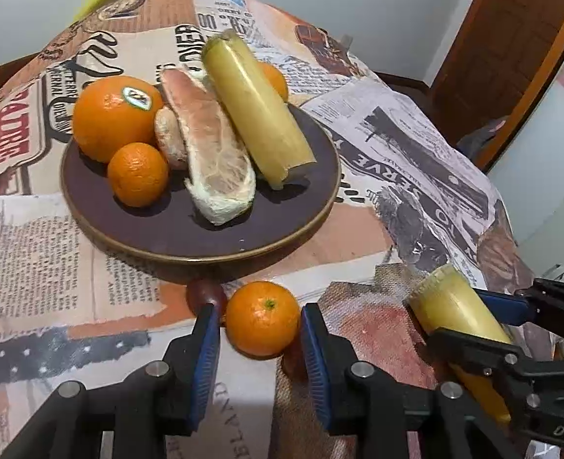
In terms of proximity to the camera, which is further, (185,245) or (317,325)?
(185,245)

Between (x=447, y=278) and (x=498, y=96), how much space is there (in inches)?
80.07

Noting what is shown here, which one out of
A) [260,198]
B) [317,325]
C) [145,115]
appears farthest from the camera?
[260,198]

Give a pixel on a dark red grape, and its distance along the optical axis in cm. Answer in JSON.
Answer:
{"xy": [206, 294], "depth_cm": 13.6}

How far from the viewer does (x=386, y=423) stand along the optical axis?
56mm

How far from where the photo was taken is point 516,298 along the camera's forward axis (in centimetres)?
13.8

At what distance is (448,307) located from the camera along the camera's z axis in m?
0.141

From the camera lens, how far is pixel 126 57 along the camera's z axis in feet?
0.994

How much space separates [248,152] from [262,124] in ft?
0.080

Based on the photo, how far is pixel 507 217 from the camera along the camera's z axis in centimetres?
33.9

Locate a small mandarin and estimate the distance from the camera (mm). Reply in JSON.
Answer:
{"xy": [262, 318], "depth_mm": 119}

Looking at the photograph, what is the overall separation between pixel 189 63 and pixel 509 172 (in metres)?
1.303

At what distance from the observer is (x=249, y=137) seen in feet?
0.572

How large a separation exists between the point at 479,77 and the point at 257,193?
7.040 feet

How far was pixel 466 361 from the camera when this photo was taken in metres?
0.115

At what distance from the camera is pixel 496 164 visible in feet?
3.559

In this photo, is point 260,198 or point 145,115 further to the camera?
point 260,198

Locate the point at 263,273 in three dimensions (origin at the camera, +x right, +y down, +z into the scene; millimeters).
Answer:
(-10, 23, 158)

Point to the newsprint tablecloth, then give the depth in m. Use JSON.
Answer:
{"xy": [17, 254], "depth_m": 0.122}

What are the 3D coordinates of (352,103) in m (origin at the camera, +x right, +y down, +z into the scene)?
(0.078, -0.137, 0.305)
